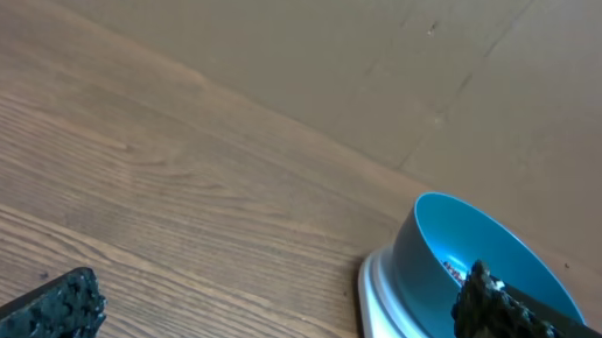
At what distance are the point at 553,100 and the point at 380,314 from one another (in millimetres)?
513

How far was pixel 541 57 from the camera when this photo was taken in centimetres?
59.3

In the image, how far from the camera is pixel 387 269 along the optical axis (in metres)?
0.350

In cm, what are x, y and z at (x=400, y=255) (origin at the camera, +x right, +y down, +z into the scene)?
(8.6, 7.5, 33.3)

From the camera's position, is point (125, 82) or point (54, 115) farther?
point (125, 82)

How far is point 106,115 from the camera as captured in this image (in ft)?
1.279

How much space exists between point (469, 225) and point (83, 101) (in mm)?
431

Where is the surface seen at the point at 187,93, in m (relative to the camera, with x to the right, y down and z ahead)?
(-0.157, -0.104, 0.515)

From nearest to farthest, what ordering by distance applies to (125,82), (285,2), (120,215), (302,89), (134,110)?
(120,215)
(134,110)
(125,82)
(285,2)
(302,89)

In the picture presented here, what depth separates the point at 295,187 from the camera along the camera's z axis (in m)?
0.470

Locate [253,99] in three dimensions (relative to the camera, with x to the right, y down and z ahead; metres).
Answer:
(-0.077, -0.113, 0.609)

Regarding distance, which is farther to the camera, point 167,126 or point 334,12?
point 334,12

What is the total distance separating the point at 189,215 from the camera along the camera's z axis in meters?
0.341

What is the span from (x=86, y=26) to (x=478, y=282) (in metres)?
0.597

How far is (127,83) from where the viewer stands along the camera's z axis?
0.458 metres

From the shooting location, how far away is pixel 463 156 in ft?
2.235

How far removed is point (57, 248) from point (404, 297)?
0.878ft

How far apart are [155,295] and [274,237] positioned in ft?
0.451

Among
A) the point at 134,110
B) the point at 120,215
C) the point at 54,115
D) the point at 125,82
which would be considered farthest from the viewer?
the point at 125,82

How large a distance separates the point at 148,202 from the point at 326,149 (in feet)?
1.068

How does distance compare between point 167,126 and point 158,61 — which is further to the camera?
point 158,61

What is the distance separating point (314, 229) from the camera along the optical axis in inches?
16.65

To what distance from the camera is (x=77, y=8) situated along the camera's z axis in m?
0.535
